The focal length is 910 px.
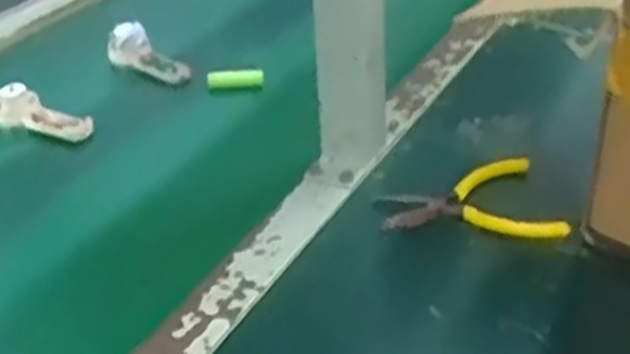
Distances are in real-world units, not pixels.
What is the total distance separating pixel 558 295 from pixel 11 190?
42.8 cm

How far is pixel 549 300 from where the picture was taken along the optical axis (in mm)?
536

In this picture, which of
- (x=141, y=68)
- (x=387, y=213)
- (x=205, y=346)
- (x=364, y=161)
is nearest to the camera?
(x=205, y=346)

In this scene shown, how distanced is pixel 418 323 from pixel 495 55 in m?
0.36

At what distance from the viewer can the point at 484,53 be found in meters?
0.83

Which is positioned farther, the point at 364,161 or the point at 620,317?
the point at 364,161

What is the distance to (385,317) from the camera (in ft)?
1.76

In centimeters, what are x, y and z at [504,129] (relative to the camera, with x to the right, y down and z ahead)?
(14.7, -3.7, 70.4)

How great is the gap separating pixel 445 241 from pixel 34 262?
35.0 cm

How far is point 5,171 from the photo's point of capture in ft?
2.36

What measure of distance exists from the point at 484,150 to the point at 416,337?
0.21 metres

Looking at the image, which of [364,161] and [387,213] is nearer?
[387,213]

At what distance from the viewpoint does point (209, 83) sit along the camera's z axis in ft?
2.61

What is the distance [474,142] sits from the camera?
691 mm

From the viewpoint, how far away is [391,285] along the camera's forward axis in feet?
1.83

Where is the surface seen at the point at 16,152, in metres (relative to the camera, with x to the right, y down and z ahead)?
(-0.234, -0.019, 0.724)

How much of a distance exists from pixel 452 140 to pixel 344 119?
0.299ft

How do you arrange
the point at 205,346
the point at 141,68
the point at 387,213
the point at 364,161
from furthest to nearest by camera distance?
the point at 141,68 → the point at 364,161 → the point at 387,213 → the point at 205,346

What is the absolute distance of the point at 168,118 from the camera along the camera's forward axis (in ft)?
2.55

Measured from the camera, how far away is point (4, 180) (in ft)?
2.36

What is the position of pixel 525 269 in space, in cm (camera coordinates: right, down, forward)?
(13.1, 5.8, 56.6)

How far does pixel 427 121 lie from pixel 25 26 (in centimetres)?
44.0
